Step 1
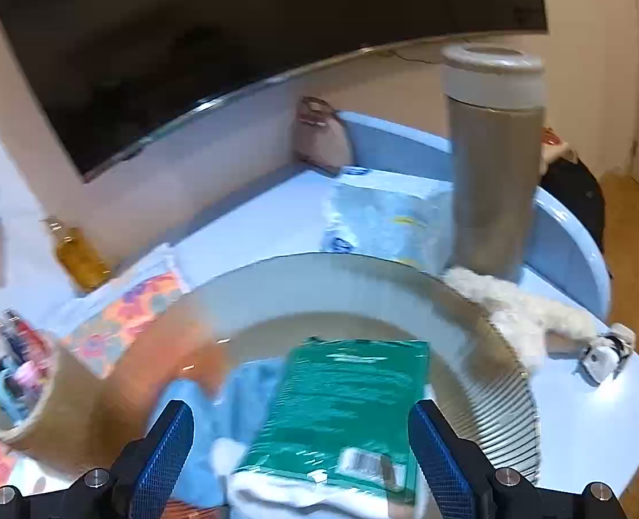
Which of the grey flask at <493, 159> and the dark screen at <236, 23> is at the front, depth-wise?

Going with the grey flask.

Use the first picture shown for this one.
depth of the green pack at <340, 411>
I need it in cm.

Somewhere near 17.7 cm.

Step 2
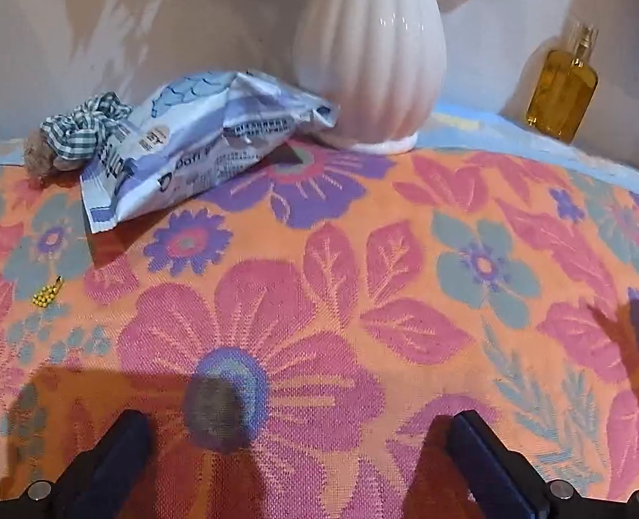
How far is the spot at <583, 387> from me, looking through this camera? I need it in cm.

Close to 11.4 cm.

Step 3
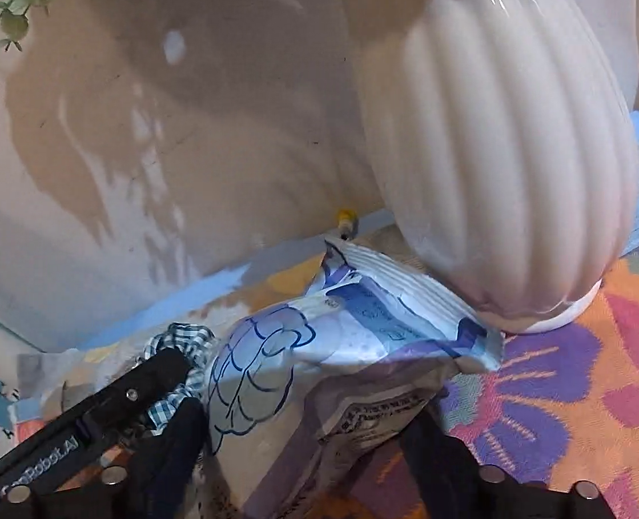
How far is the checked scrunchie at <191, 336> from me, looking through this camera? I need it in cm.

21.5 cm, roughly.

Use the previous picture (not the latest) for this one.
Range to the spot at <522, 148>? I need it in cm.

About 24.2 cm.

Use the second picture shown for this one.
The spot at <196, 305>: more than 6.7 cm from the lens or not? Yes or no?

yes

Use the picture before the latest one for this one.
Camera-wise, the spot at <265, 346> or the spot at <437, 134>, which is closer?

The spot at <265, 346> is the nearer one.

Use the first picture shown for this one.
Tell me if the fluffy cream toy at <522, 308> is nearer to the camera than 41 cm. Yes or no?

yes

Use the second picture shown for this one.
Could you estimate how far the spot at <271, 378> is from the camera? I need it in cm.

Roughly 11.2 cm.

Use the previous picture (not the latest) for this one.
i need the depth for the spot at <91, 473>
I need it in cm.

The spot at <91, 473> sits about 6.0 cm away.

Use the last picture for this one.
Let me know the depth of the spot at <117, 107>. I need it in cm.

18.9 cm or so.

